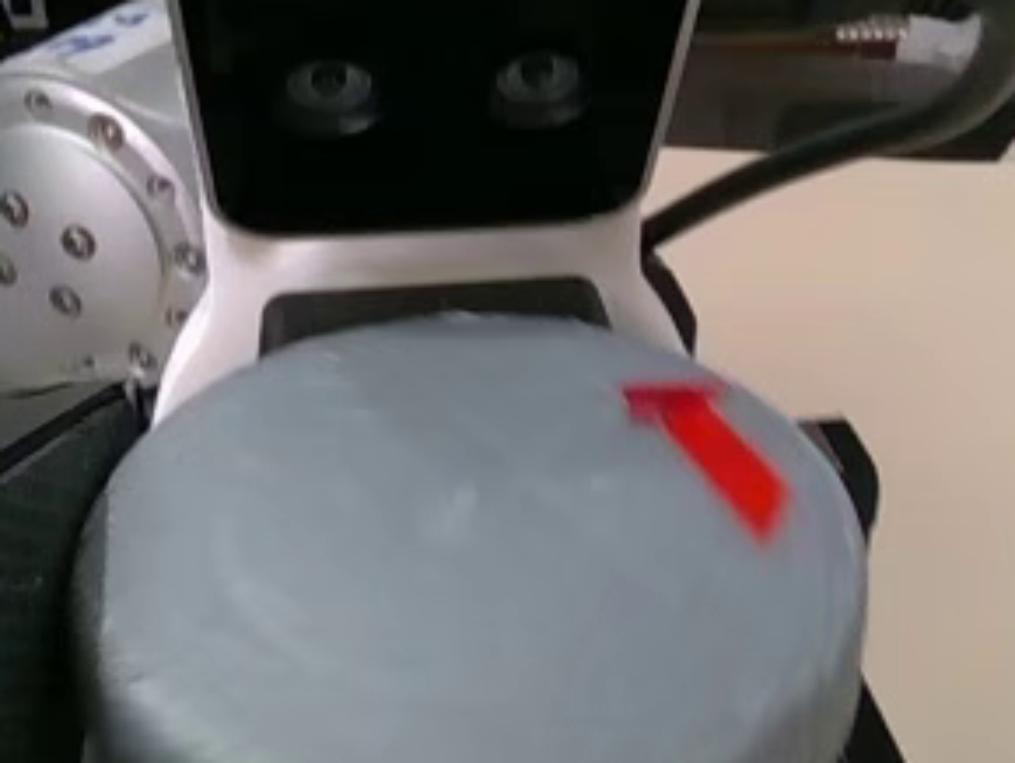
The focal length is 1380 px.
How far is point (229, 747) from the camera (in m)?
0.070
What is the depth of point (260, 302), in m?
0.135
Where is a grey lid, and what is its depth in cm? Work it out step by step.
Location: (446, 663)
Edges: (78, 628), (859, 628)
Size in the image = 859 − 78 = 781 px
Physical size ≈ 4.4 cm
Distance = focal length × physical size ÷ size in the image = 1380 × 4.4 ÷ 781 = 7.8 cm
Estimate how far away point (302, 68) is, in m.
0.114
